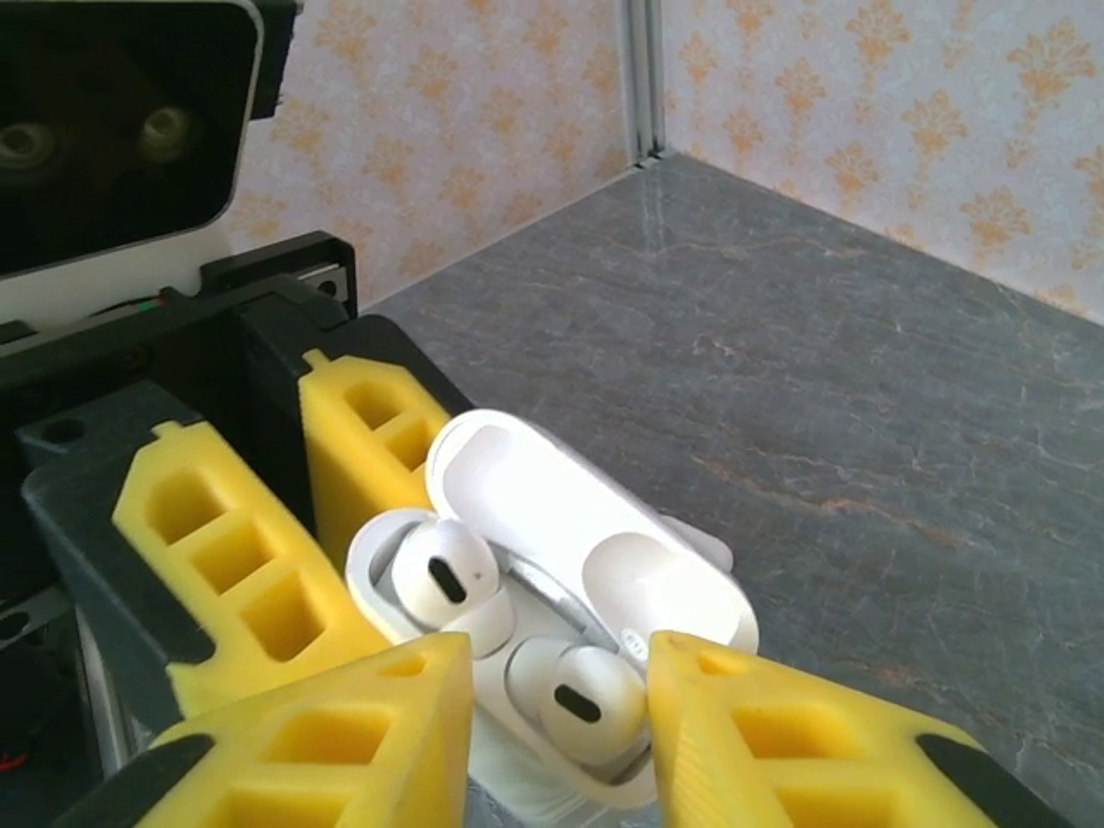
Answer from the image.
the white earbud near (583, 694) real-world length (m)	0.020
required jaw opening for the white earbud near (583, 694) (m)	0.014
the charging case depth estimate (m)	0.104
